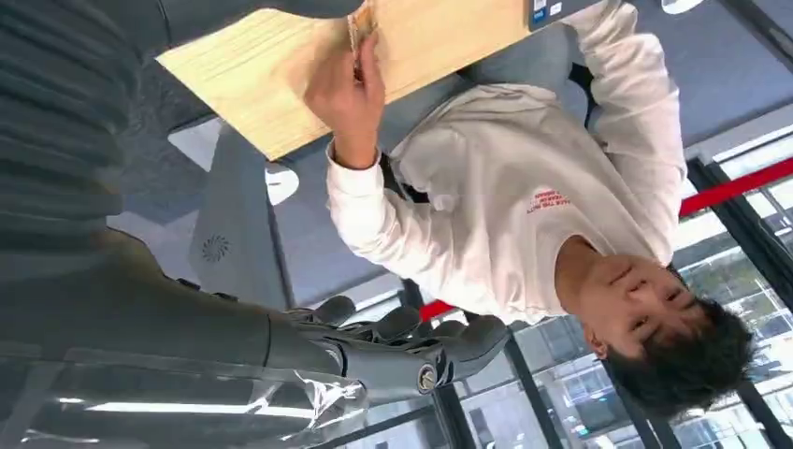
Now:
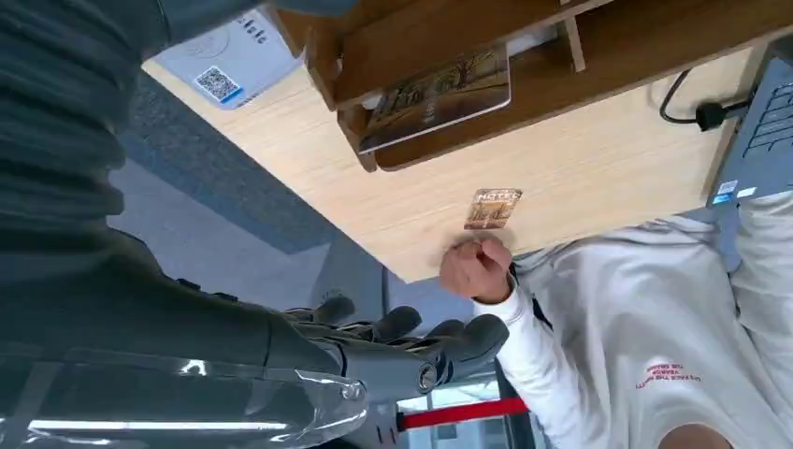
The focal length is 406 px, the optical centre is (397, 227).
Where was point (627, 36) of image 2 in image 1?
out of view
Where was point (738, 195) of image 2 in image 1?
[551, 11]
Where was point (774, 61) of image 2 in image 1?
out of view
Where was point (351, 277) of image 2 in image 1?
[232, 220]
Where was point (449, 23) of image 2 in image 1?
out of view
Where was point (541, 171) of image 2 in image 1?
out of view
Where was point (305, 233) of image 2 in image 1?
[177, 196]
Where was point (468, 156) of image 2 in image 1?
out of view
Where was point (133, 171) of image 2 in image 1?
out of view
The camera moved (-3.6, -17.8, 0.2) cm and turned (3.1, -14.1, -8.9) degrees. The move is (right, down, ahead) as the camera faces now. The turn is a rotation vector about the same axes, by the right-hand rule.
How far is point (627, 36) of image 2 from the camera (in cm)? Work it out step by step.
Match in image 1: out of view, so can't triangulate
Depth ≈ 16.5 cm
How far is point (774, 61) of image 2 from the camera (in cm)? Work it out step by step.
Match in image 1: out of view, so can't triangulate
Depth ≈ 30.9 cm
